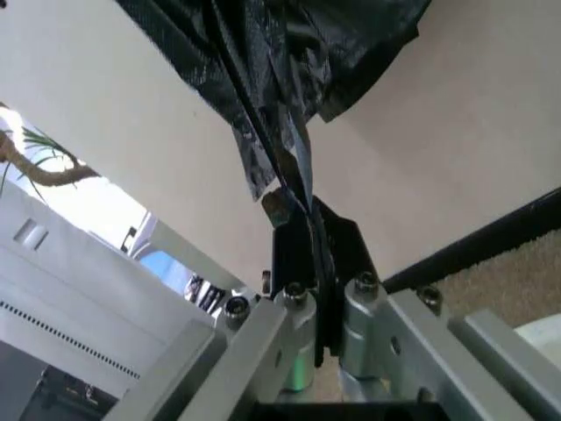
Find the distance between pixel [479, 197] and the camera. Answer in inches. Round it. 17
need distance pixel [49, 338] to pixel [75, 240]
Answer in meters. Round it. 0.29
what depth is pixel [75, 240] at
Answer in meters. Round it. 1.14
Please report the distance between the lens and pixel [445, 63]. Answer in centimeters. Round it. 33
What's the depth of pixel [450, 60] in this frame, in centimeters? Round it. 33
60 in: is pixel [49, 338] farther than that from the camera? No.
